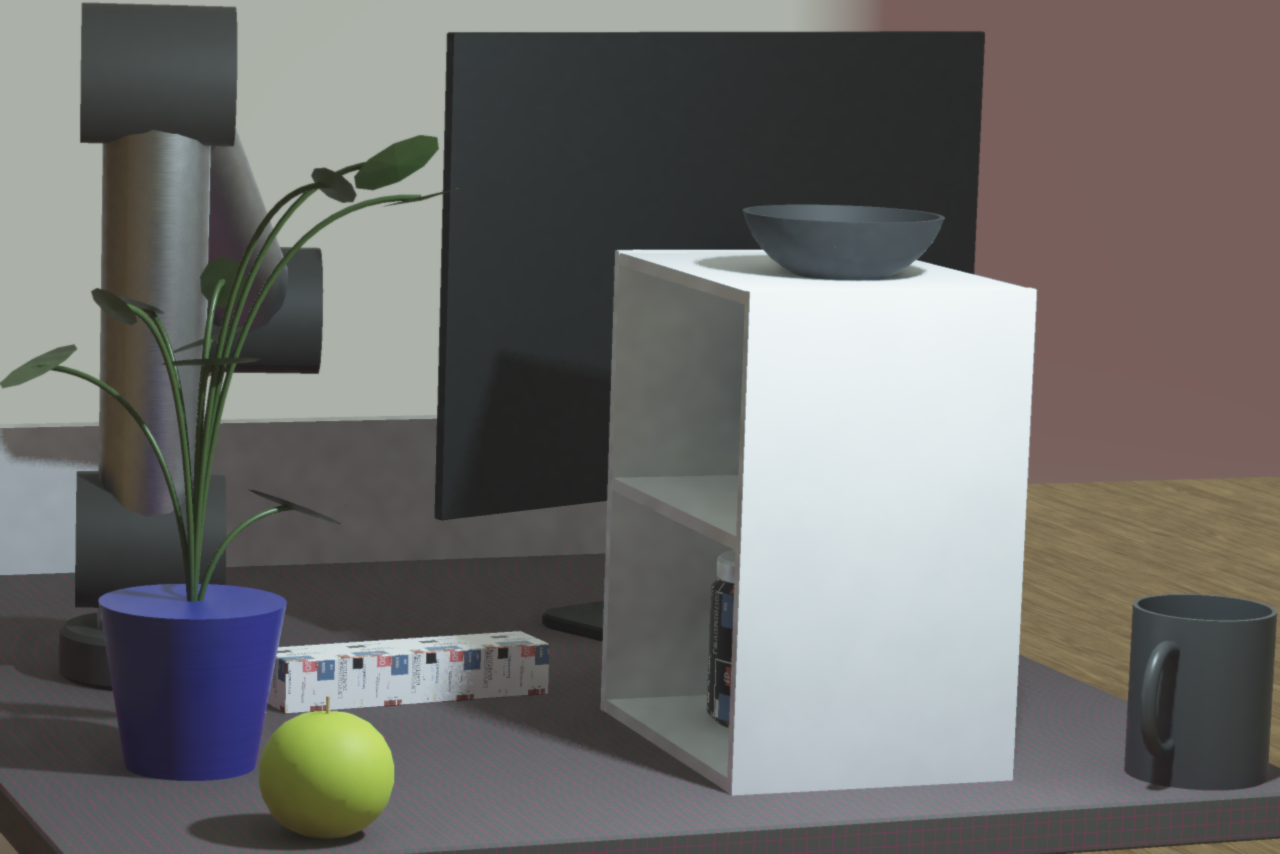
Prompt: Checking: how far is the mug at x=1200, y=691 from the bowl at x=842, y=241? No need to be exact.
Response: It's about 0.4 metres.

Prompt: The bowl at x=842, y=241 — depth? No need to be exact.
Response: I'd say 2.3 metres.

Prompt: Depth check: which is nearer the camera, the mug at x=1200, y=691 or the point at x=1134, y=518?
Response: The mug at x=1200, y=691 is in front.

